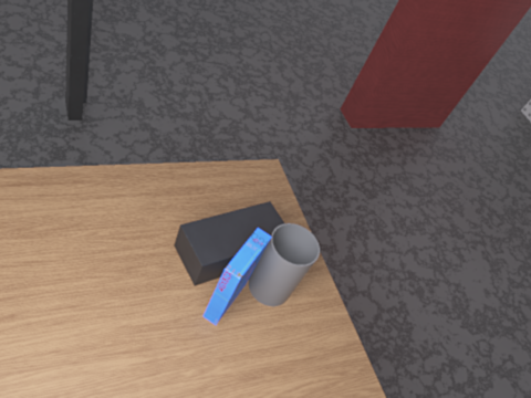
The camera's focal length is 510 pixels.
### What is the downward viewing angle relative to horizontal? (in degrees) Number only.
46

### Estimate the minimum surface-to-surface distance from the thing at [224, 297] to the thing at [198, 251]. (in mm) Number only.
7

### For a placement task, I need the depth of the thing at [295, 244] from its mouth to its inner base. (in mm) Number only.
153

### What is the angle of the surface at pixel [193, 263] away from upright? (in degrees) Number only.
0

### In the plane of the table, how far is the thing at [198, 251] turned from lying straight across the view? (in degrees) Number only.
31

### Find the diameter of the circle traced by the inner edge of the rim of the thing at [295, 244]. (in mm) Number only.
90

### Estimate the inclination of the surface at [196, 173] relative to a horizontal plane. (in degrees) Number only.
0

